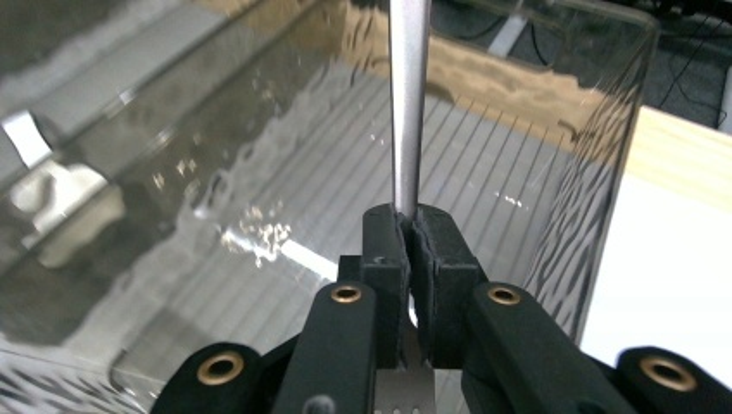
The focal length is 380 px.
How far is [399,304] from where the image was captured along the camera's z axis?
0.245ft

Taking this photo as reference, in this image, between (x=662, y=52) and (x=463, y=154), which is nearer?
(x=463, y=154)

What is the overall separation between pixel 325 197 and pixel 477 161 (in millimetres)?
95

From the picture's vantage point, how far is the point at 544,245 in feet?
0.619

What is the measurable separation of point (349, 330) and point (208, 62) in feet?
0.527

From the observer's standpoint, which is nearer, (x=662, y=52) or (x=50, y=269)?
(x=50, y=269)

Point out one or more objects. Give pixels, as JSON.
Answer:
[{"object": "thin metal utensil handle", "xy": [410, 104]}]

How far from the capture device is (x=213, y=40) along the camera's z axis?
6.75 inches

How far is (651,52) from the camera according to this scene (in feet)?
0.569

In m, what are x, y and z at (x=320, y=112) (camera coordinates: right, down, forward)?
(-0.029, -0.060, 0.239)

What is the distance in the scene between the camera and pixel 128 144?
6.14 inches

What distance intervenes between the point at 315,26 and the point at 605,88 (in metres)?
0.165

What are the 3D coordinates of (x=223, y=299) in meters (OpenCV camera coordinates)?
(-0.069, 0.045, 0.182)

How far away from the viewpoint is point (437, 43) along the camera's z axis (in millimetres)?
250

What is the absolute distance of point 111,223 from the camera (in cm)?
13.4

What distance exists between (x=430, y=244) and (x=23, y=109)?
298 mm

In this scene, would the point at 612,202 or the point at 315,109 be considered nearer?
the point at 612,202

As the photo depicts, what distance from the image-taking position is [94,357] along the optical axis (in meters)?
0.167
